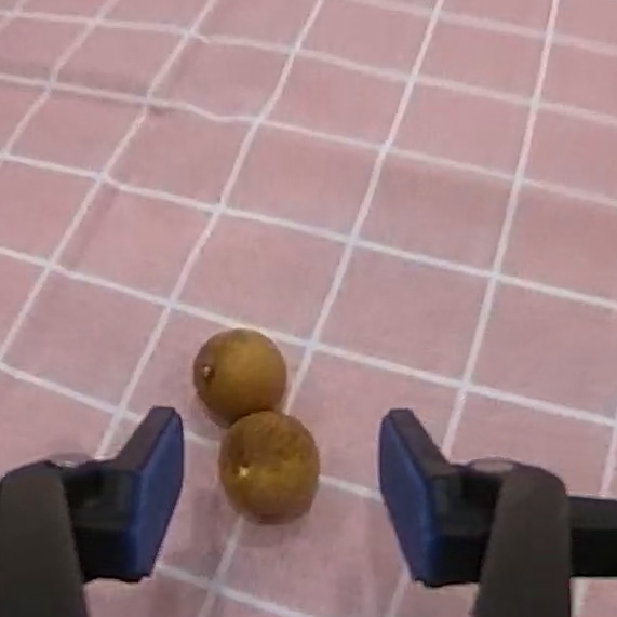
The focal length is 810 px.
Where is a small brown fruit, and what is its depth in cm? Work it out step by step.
Position in the image: (267, 461)
Endpoints: (269, 411), (269, 523)
Size in pixels = 523 - 411 = 112 px
True size ~ 2.9 cm
Depth = focal length * true size / size in pixels = 810 * 2.9 / 112 = 21.0 cm
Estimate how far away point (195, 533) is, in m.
0.208
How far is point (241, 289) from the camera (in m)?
0.250
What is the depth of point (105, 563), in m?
0.092
